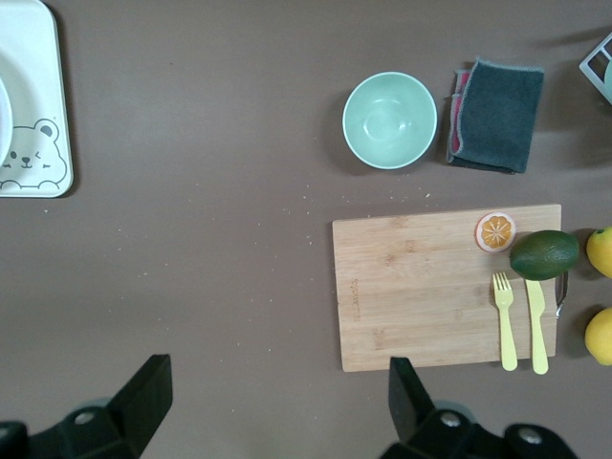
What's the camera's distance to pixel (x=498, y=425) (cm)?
Roughly 60.0 centimeters from the viewpoint.

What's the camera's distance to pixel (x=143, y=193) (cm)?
Roughly 54.7 centimeters from the viewpoint.

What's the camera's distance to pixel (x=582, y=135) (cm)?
Roughly 52.2 centimeters from the viewpoint.

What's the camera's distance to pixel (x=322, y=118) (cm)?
Roughly 52.4 centimeters from the viewpoint.

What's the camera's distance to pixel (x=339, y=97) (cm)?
Roughly 51.9 centimeters from the viewpoint.

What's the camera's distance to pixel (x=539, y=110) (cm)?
Roughly 51.7 centimeters from the viewpoint.

